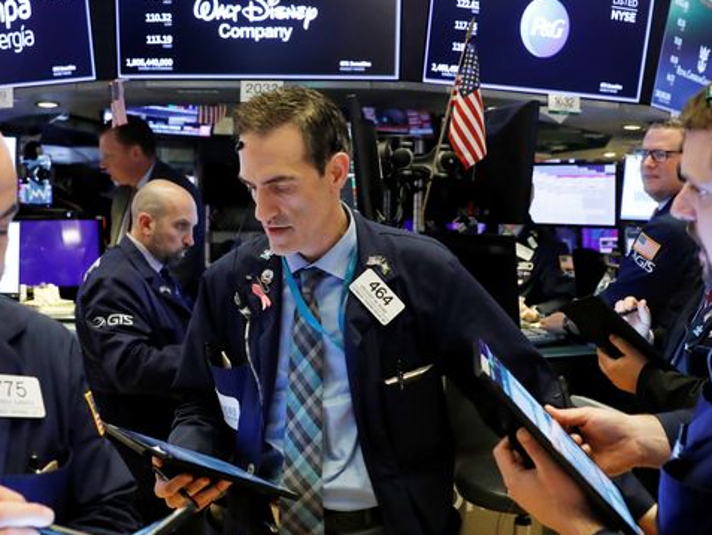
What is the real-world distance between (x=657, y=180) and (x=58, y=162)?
5733 millimetres

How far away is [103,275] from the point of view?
10.0 feet

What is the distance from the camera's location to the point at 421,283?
1929 mm

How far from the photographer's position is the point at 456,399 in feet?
9.24

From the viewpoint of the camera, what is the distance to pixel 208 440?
6.75 feet

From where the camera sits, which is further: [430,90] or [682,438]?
[430,90]

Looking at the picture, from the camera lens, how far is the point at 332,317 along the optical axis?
1949 mm

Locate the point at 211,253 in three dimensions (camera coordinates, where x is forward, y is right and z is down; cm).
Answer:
(446, -87, -8)

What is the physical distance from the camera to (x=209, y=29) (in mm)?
3856

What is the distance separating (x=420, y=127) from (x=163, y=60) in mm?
1908

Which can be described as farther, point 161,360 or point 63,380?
point 161,360

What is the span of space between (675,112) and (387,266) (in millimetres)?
3609

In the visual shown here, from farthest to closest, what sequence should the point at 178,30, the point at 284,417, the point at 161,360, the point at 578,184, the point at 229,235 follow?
the point at 578,184 → the point at 229,235 → the point at 178,30 → the point at 161,360 → the point at 284,417

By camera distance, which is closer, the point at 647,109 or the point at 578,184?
the point at 647,109

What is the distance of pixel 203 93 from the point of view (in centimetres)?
415

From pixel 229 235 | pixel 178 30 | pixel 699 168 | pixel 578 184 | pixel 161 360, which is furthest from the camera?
pixel 578 184

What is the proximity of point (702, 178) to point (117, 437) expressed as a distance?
1.23 metres

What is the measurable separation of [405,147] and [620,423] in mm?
1570

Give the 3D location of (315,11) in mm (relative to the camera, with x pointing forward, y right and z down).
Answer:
(3861, -208, -1293)

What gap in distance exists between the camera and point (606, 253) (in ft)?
20.4

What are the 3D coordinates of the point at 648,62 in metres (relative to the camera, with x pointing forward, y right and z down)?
(4.59, 1.73, -1.21)

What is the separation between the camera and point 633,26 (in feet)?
14.7

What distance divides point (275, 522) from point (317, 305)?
556mm
